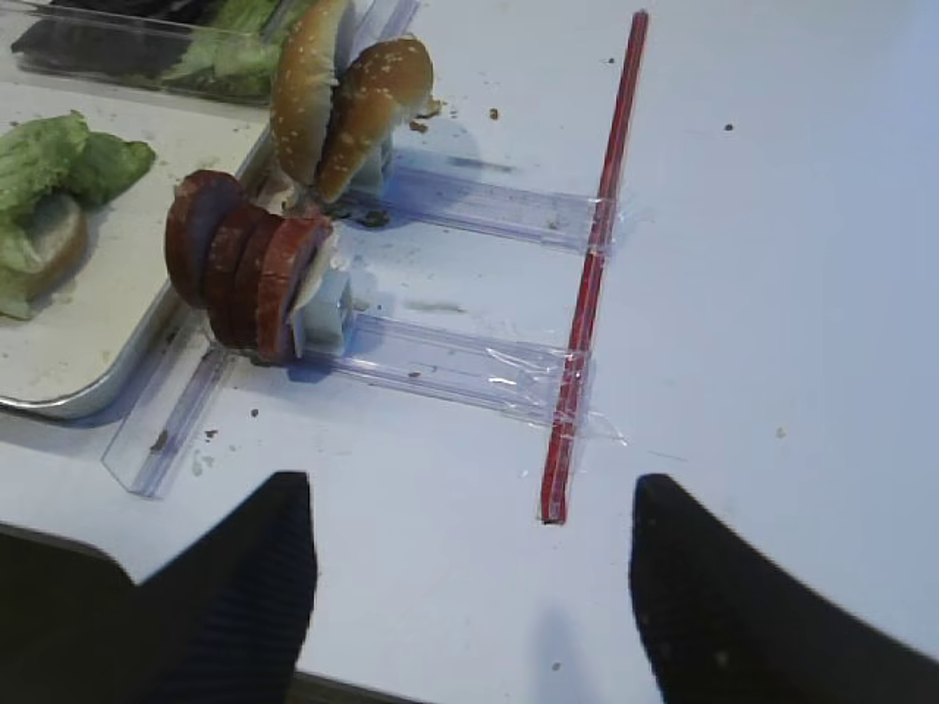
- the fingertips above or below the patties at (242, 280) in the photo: below
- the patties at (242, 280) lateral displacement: 3.7 in to the left
